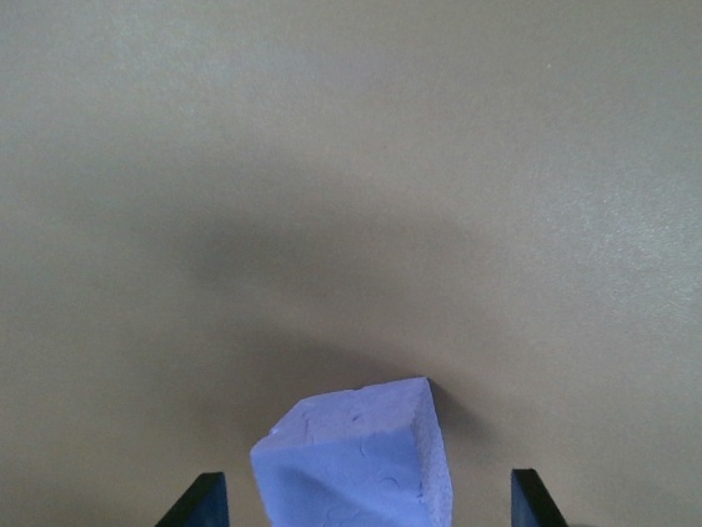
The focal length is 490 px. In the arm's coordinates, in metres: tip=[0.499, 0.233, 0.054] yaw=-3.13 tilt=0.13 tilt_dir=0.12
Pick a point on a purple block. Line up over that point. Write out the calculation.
Purple block: pixel (351, 471)
Where the gripper would land: (371, 477)
Gap right in the picture ≈ -0.003 m
Gap up in the picture ≈ 0.008 m
Picture right, in the arm's axes = (cos(yaw), sin(yaw)) = (cos(-3.13), sin(-3.13)) = (-1.000, -0.012)
Picture up, in the arm's axes = (-sin(yaw), cos(yaw)) = (0.012, -1.000)
Move = gap right * picture right + gap up * picture up = -0.003 * (-1.000, -0.012) + 0.008 * (0.012, -1.000) = (0.003, -0.008) m
New position = tip + move = (0.499, 0.233) + (0.003, -0.008) = (0.502, 0.225) m
Distance to move = sqrt(0.003^2 + (-0.008)^2) = 0.009 m
Lined up before the move (within 0.02 m)? 0.009 < 0.02, so yes
